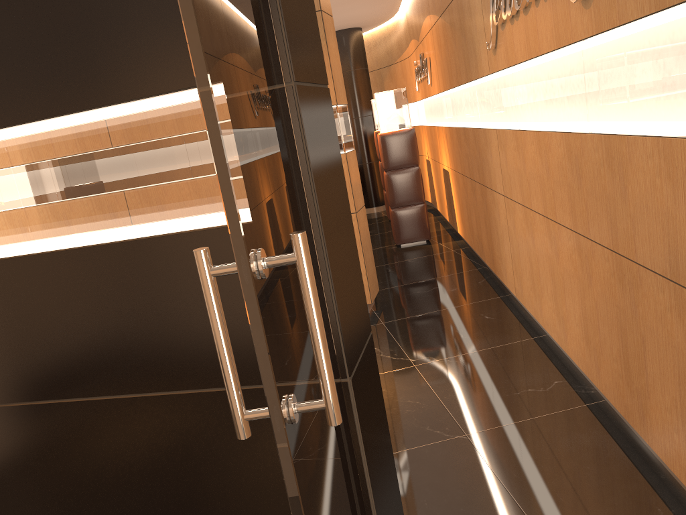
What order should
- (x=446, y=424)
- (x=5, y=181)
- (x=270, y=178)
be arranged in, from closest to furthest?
(x=270, y=178) → (x=5, y=181) → (x=446, y=424)

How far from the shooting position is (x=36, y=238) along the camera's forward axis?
75.3 inches

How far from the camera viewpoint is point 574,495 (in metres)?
2.52

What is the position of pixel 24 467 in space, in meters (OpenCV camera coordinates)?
(-1.16, 0.76, 2.16)

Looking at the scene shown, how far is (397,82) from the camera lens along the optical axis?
429 inches

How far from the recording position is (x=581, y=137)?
2785 mm

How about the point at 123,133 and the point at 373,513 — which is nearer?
the point at 123,133

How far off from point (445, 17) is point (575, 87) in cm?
352

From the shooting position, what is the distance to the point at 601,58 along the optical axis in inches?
95.3

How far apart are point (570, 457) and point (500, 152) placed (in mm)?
2451

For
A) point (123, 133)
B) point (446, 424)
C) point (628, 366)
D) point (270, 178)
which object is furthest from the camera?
point (446, 424)

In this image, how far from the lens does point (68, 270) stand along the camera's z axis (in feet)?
6.27

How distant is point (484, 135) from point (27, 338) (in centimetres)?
396

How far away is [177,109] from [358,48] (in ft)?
31.2

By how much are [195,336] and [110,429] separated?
50 centimetres

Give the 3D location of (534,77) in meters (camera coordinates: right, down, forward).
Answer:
(1.08, -1.02, 3.37)

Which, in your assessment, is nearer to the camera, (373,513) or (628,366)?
(373,513)

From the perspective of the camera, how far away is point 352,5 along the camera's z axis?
28.0ft

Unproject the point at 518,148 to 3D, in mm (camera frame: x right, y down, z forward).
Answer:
(1167, -723, 3944)

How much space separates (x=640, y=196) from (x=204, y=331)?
169 cm

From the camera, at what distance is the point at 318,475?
3.65 ft

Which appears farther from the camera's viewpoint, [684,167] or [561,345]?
[561,345]

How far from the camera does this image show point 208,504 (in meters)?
2.03
